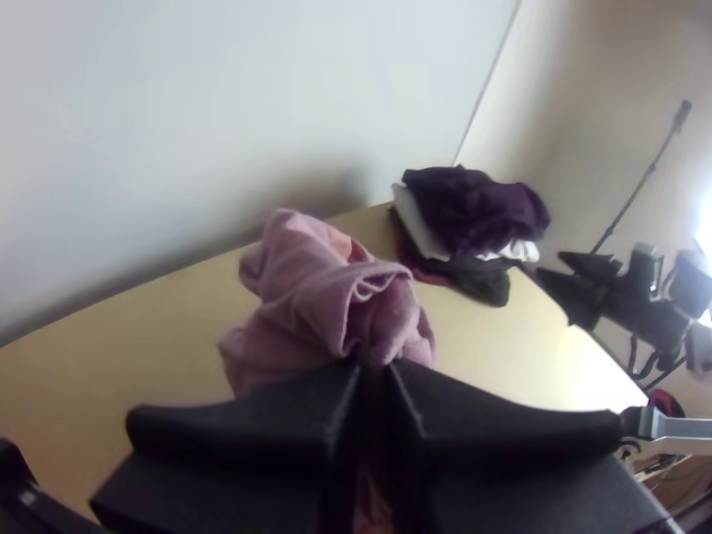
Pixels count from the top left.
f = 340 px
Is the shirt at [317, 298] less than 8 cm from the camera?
No
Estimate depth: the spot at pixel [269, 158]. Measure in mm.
619 mm
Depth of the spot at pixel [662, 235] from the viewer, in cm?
105.3 cm
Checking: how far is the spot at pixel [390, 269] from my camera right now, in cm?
10.5 cm
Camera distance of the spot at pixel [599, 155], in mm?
1201 mm
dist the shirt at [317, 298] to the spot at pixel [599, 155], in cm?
164.9 cm
